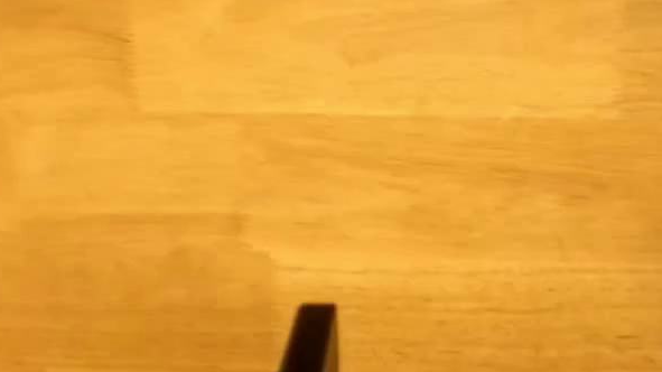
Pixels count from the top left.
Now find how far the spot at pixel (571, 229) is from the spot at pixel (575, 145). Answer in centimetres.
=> roughly 4.4cm
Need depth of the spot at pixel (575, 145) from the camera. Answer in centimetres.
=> roughly 42.1cm
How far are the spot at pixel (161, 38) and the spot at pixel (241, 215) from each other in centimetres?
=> roughly 10.9cm
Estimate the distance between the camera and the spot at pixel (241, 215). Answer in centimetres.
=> roughly 47.9cm
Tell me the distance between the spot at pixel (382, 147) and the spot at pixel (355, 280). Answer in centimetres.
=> roughly 7.7cm
